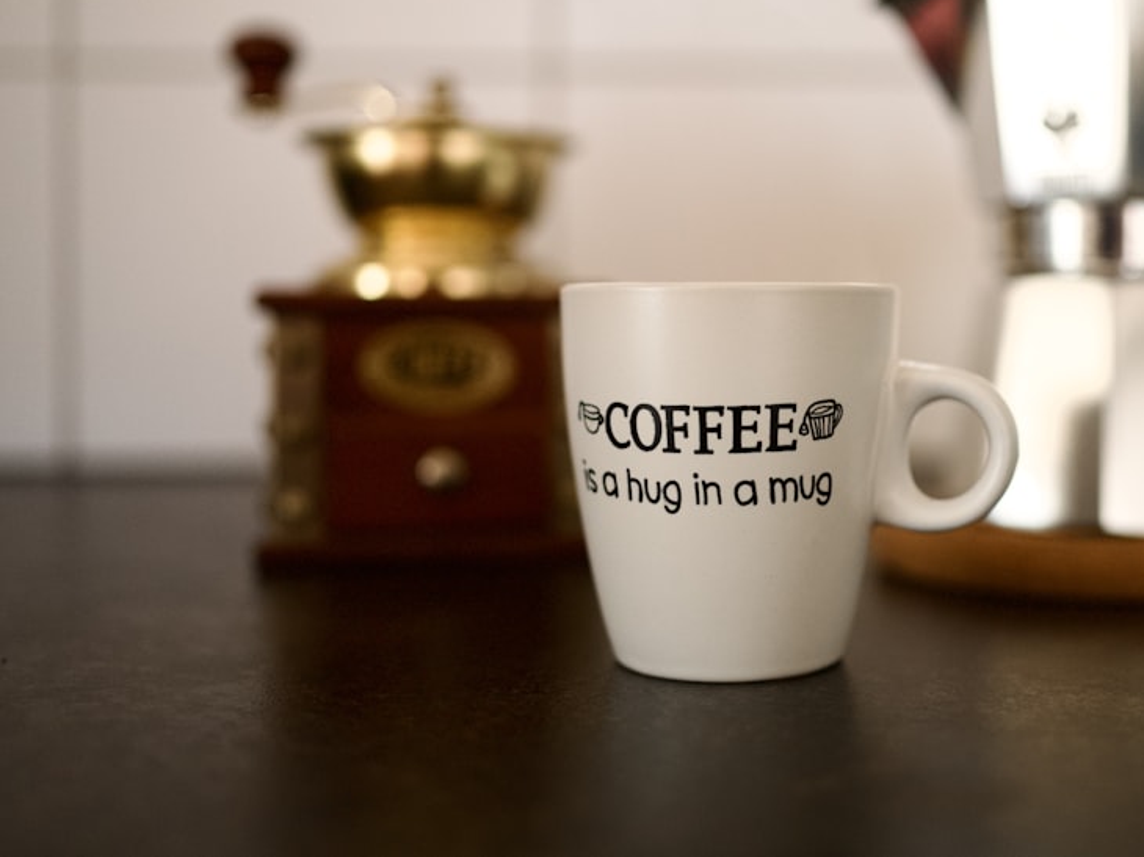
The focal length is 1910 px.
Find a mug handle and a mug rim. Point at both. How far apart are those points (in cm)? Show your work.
Mug handle: pixel (897, 448), depth ≈ 46.4 cm
Mug rim: pixel (727, 289), depth ≈ 43.2 cm
Gap in the image plane ≈ 5.5 cm
Depth gap = 46.4 - 43.2 = 3.2 cm
Straight-line distance = √(gap in the image plane² + depth gap²) = √(5.5² + 3.2²) = 6.4 cm
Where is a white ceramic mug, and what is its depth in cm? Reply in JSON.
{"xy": [749, 464], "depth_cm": 43.6}
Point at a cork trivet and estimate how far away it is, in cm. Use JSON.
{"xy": [1125, 561], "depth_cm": 53.2}
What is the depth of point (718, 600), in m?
0.441
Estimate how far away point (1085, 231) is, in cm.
56.4
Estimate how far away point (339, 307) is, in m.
0.588
